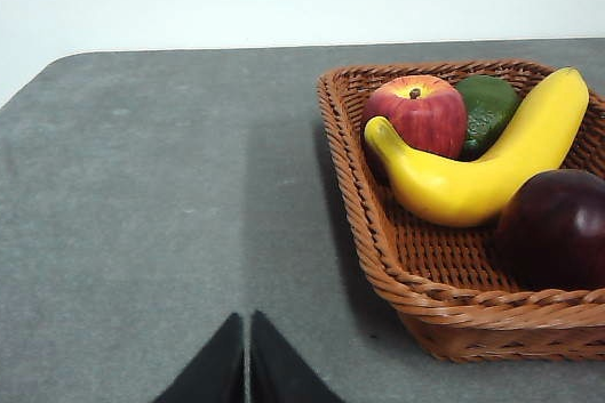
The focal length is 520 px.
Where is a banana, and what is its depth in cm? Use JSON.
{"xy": [451, 193], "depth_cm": 29.7}
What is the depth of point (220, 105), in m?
0.54
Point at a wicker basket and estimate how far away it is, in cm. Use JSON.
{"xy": [463, 309], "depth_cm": 20.6}
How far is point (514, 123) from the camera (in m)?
0.35
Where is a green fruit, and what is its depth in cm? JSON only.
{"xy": [492, 99], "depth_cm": 36.9}
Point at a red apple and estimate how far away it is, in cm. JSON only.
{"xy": [423, 105], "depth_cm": 33.5}
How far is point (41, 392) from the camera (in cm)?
25.0
